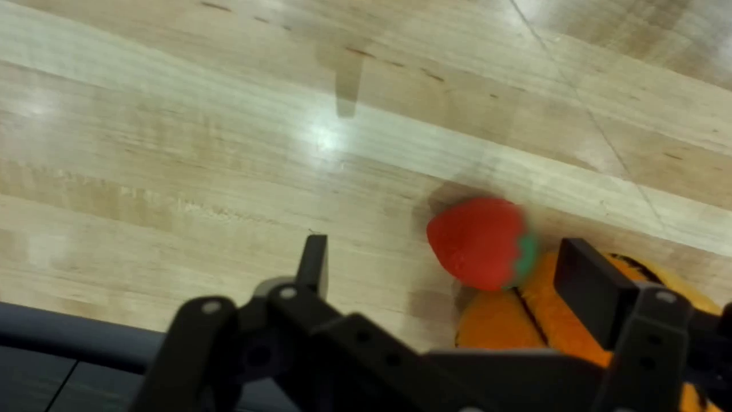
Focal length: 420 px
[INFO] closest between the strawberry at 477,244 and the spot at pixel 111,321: The strawberry at 477,244
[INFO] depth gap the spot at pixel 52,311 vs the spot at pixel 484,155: 72 mm
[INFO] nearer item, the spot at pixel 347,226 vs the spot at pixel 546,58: The spot at pixel 546,58
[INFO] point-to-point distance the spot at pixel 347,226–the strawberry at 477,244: 74 mm
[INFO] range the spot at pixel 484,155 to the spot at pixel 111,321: 263 mm
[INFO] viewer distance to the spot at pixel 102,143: 205 mm
